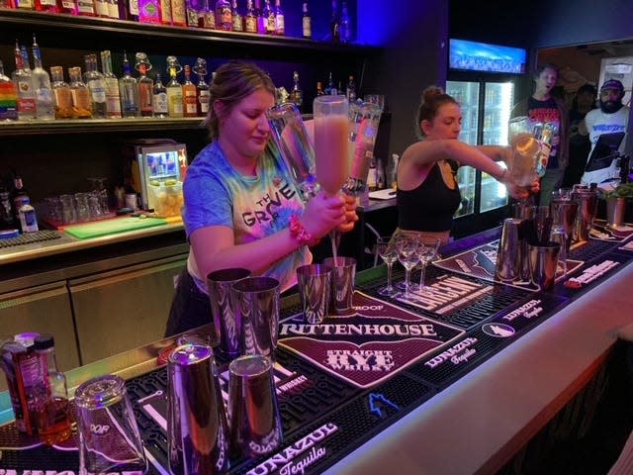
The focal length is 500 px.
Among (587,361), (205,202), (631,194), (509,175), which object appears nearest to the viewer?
(587,361)

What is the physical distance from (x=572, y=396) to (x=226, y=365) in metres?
0.71

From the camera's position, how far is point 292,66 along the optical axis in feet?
13.2

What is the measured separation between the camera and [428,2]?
13.2 ft

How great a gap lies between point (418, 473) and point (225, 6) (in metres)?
3.18

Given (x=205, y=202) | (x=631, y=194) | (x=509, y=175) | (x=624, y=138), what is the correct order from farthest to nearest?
(x=624, y=138) > (x=631, y=194) > (x=509, y=175) > (x=205, y=202)

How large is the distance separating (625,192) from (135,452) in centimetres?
234

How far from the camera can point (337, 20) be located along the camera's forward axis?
414 cm

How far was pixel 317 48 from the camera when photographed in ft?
12.2

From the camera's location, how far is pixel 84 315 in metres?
2.56

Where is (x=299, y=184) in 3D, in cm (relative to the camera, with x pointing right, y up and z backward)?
(-4, 14, -130)

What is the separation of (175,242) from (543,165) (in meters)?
1.98

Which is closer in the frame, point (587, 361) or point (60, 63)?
point (587, 361)

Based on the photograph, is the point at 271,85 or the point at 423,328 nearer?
the point at 423,328

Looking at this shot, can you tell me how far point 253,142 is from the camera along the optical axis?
4.82 feet

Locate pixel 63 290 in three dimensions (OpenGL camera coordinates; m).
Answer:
(-1.25, -0.26, -2.49)

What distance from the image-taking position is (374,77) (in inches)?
174

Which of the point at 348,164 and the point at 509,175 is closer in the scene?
the point at 348,164

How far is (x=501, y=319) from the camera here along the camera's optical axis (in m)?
1.30

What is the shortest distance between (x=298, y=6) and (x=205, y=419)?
393cm

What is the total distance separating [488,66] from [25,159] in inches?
163

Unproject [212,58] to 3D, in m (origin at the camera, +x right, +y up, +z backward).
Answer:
(-0.73, 1.26, -3.54)

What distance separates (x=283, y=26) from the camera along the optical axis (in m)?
3.64
